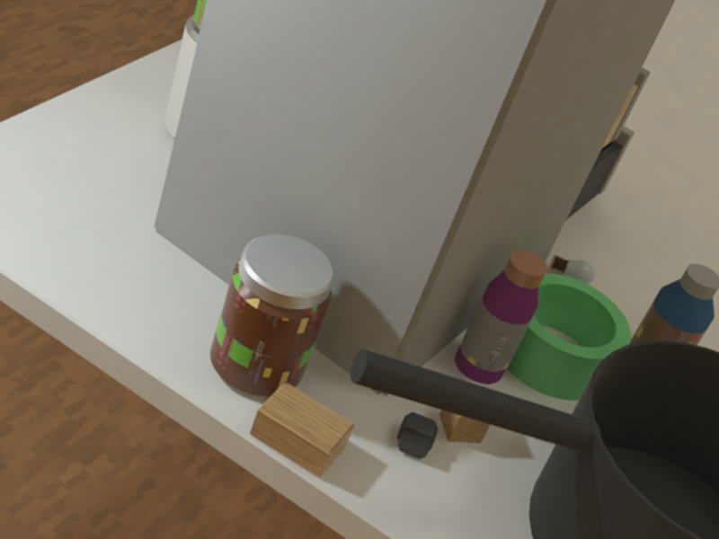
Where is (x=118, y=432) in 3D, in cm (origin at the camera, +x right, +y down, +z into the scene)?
(-34.7, 23.5, 173.9)

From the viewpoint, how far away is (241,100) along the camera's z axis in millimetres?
886

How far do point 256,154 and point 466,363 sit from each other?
23.6 cm

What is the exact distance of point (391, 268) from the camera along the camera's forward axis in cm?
86.6

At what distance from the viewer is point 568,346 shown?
3.139ft

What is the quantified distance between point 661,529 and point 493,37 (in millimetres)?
321

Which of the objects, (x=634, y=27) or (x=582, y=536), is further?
(x=634, y=27)

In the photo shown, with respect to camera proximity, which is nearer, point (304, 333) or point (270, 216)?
point (304, 333)

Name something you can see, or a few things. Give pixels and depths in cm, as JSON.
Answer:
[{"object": "jar", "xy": [271, 314], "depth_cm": 82.9}, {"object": "block", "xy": [301, 428], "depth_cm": 83.3}]

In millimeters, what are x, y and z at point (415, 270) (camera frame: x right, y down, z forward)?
(40, 1, 854)

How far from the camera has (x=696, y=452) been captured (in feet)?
3.084

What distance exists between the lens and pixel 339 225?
2.882 feet

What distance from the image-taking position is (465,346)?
3.155 ft

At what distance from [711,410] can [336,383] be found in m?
0.285

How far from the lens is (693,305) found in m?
0.986

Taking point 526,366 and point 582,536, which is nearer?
point 582,536

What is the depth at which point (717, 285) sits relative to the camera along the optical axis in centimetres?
98.3

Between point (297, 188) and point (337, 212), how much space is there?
3.8 cm
